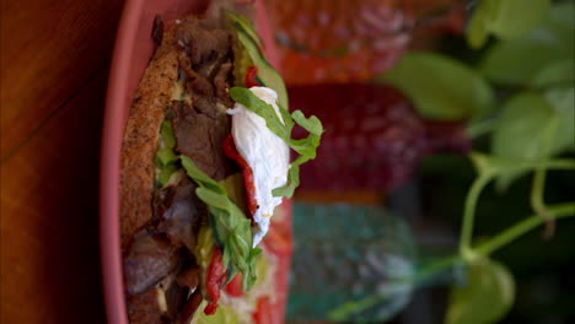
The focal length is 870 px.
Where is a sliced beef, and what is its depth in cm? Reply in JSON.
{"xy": [203, 136], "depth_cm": 45.4}
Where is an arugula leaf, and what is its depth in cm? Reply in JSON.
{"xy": [226, 225], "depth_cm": 44.4}
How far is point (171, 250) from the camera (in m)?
0.440
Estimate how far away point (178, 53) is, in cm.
46.3
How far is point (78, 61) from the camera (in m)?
0.448
